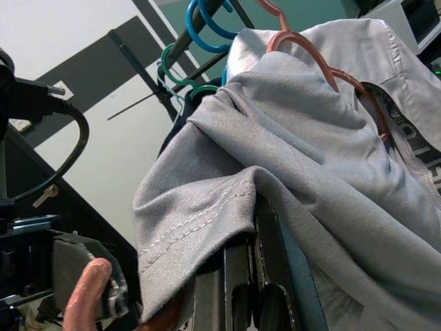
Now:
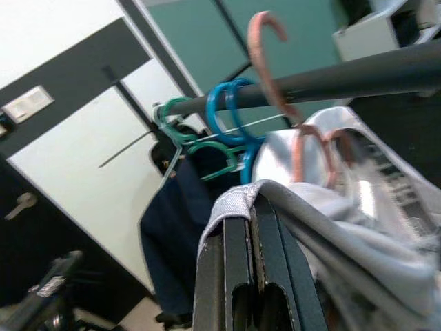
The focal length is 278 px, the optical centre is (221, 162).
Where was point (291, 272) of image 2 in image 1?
on the gripper
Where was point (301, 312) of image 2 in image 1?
on the gripper
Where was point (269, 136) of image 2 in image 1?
[246, 31]
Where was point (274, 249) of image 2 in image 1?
on the gripper
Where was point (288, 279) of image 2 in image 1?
on the gripper
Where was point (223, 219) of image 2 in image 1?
on the gripper
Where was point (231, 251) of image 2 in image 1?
on the gripper
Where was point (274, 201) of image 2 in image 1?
on the gripper
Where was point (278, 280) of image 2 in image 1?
on the gripper
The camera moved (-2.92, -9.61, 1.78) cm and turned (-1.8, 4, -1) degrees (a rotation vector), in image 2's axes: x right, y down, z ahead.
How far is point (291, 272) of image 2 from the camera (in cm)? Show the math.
Match in image 1: it moves with the camera, so can't triangulate
Estimated depth: about 7.1 cm
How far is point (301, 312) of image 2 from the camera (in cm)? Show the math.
Match in image 1: it moves with the camera, so can't triangulate
Estimated depth: about 6.3 cm
